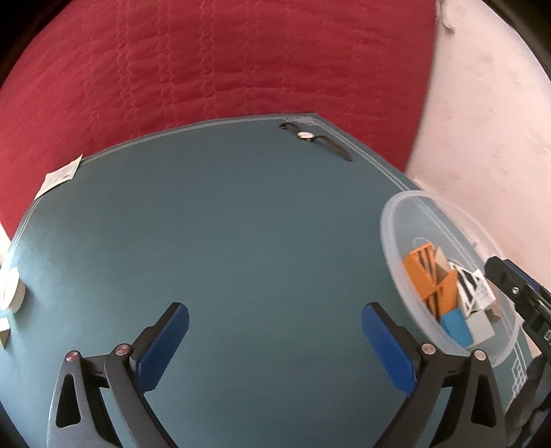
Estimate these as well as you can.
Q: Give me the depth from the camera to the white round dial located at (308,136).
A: Around 0.361 metres
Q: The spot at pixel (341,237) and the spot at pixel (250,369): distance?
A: Around 0.146 metres
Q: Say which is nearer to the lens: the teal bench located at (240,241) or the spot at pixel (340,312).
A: The spot at pixel (340,312)
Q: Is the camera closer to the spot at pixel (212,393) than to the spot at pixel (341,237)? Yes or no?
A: Yes
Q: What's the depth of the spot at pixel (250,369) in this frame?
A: Around 0.123 metres
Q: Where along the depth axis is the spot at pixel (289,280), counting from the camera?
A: Around 0.171 metres
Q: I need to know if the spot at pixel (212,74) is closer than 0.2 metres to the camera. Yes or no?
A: No
